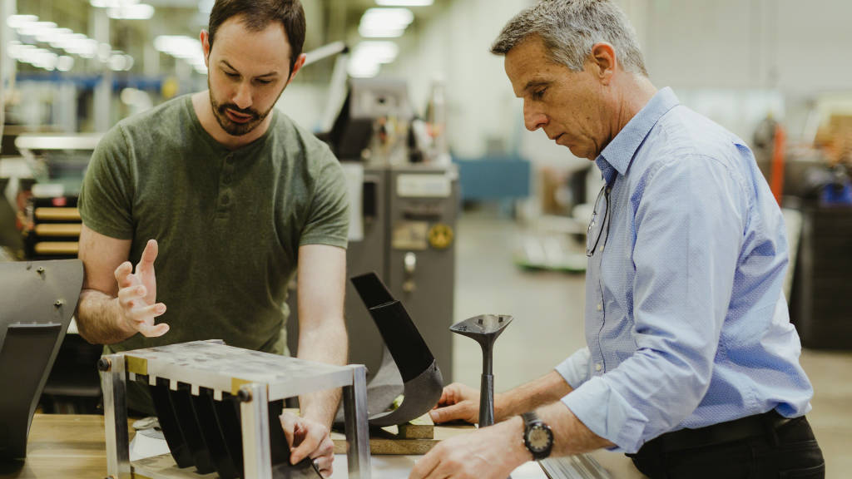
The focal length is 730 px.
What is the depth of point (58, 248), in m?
2.87
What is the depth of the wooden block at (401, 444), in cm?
126.4
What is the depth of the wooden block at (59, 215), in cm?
288.5
